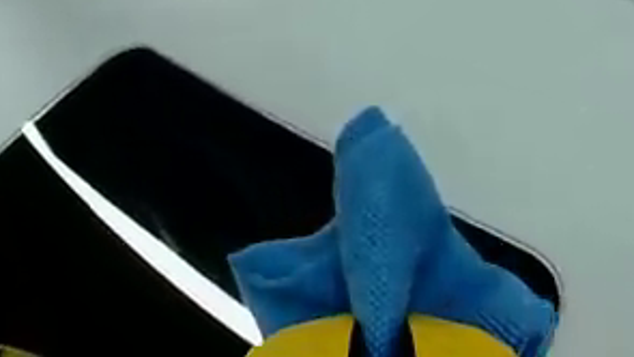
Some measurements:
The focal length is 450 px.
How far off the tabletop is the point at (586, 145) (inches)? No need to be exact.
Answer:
0 inches
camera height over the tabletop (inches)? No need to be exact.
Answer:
6 inches
